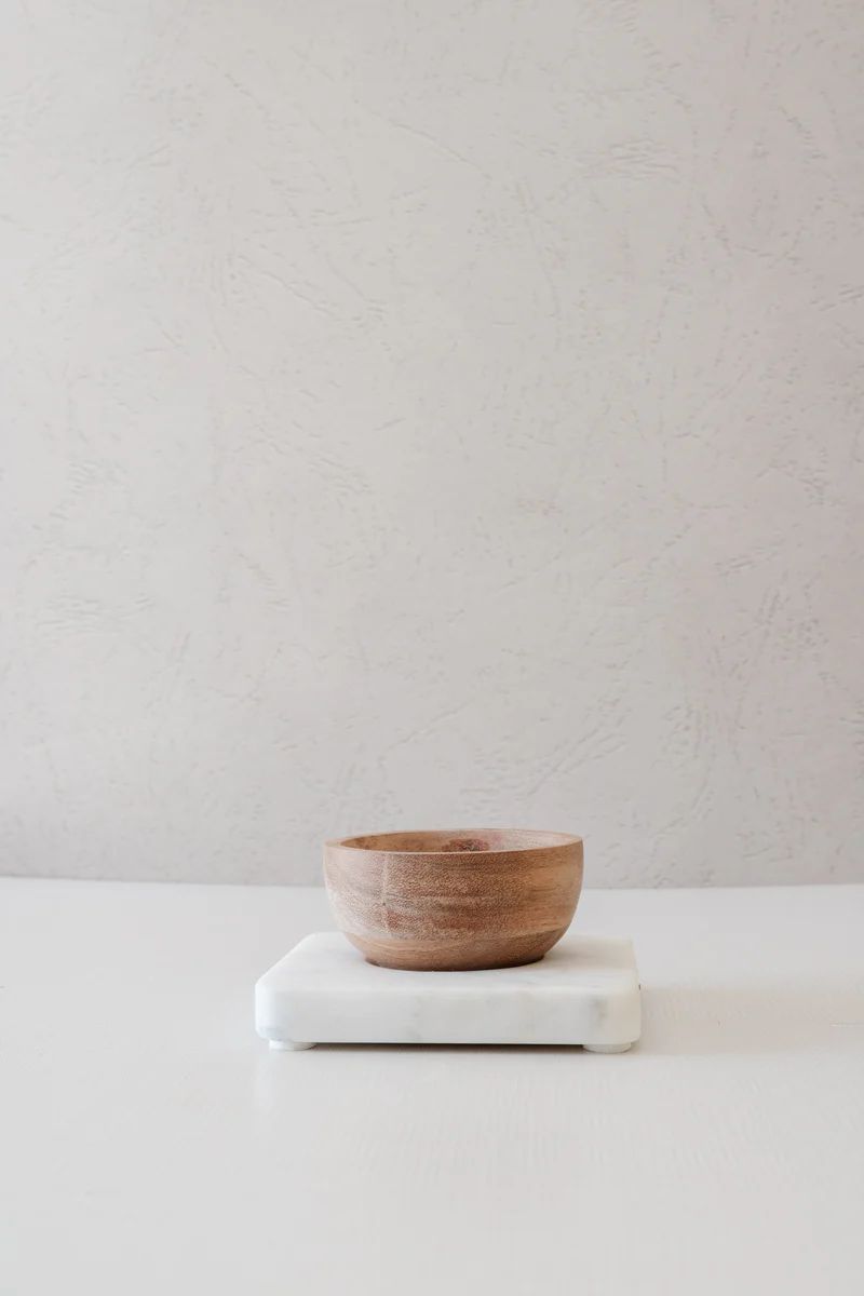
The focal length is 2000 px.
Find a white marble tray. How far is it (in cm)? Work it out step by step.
Location: (453, 999)
Endpoints: (255, 999), (636, 999)
Apparent size = 636 - 255 = 381 px
Actual size: about 17.8 cm
Depth = focal length * actual size / apparent size = 2000 * 17.8 / 381 = 93.4 cm
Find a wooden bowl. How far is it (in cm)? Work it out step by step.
Location: (454, 895)
Endpoints: (329, 899), (578, 893)
Apparent size = sqrt((578 - 329)^2 + (899 - 893)^2) = 249 px
Actual size: about 11.9 cm
Depth = focal length * actual size / apparent size = 2000 * 11.9 / 249 = 95.6 cm
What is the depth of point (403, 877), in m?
0.944
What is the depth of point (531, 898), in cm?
95.4
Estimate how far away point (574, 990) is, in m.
0.926
